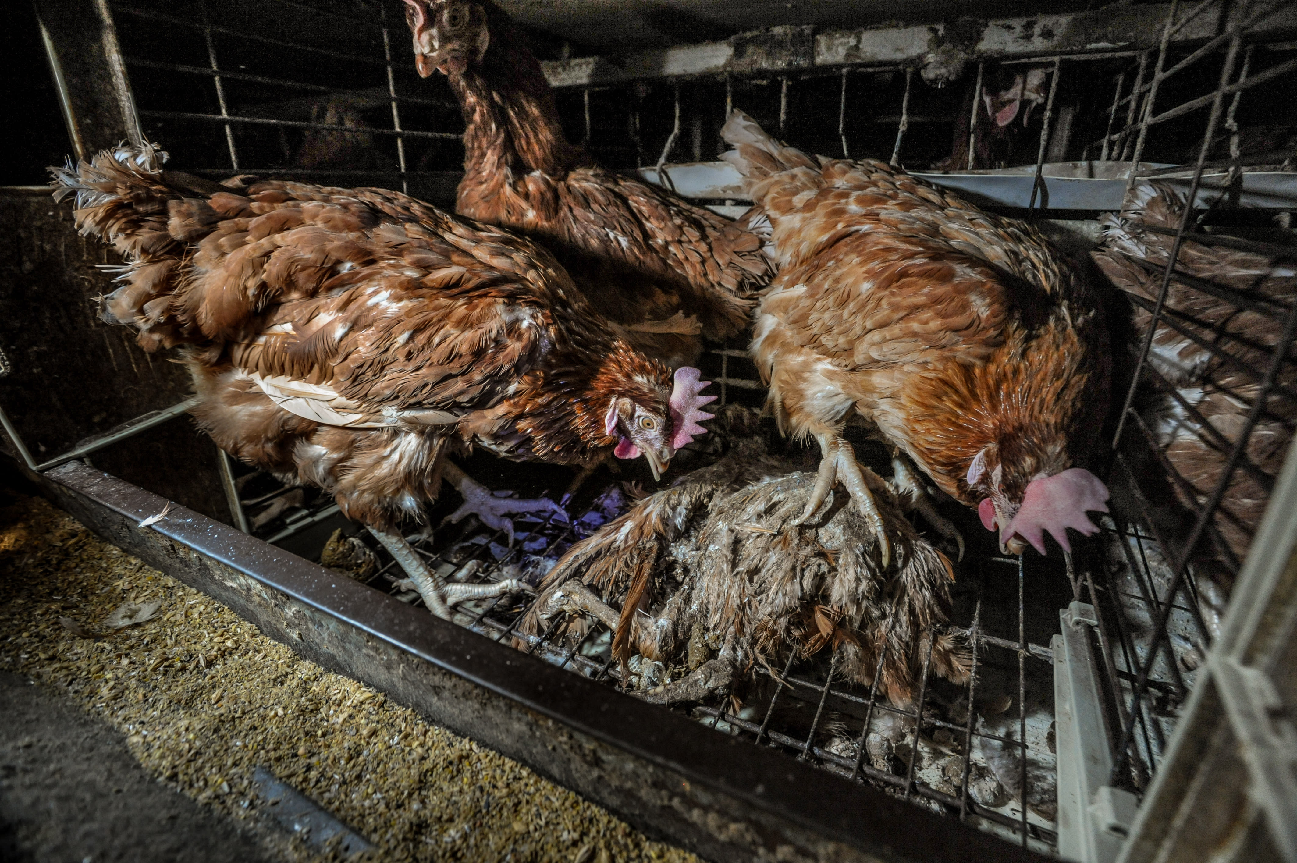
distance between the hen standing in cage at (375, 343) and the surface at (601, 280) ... 20.6 cm
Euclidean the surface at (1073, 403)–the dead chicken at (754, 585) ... 20.5 cm
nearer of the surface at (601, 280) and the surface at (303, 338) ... the surface at (303, 338)
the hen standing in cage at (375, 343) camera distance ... 35.6 cm
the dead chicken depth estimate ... 35.1 cm
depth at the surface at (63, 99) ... 36.6 cm
